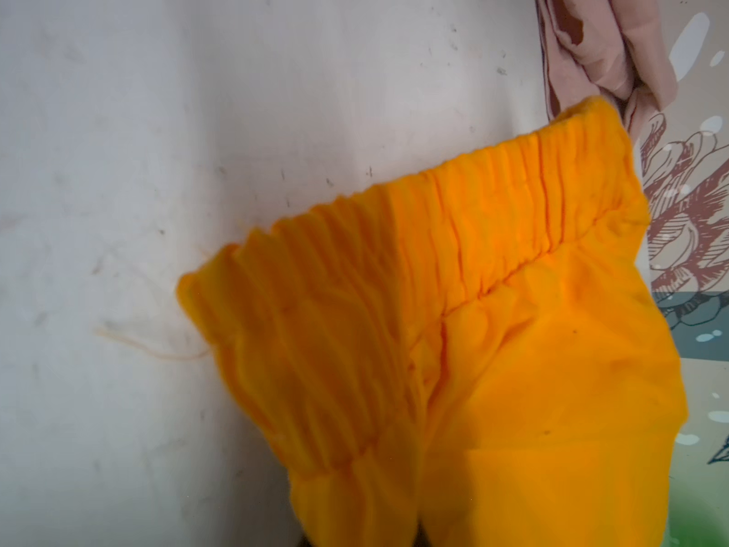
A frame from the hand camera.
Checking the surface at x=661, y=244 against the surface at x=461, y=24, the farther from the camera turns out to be the surface at x=661, y=244.
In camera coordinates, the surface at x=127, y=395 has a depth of three inches.
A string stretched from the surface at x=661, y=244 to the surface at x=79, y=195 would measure twenty-three inches.
